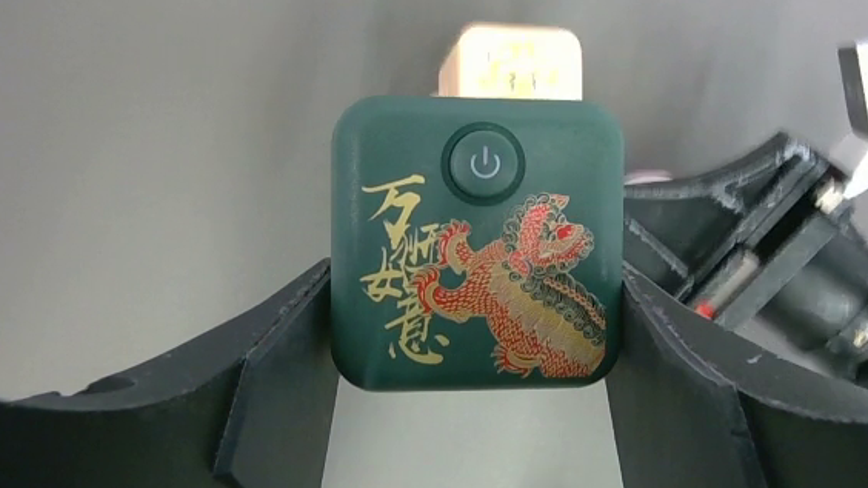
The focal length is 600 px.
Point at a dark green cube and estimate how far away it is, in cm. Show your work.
Location: (479, 216)
Edges: (333, 244), (622, 244)
Span in pixels = 622 - 333 = 289 px
Actual span ≈ 5.6 cm
Depth = focal length · actual span / span in pixels = 600 · 5.6 / 289 = 11.6 cm
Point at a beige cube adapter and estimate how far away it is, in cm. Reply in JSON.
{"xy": [499, 62], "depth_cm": 26.2}
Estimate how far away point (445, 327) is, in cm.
11.3
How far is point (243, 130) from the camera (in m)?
0.323
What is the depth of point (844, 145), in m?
0.260
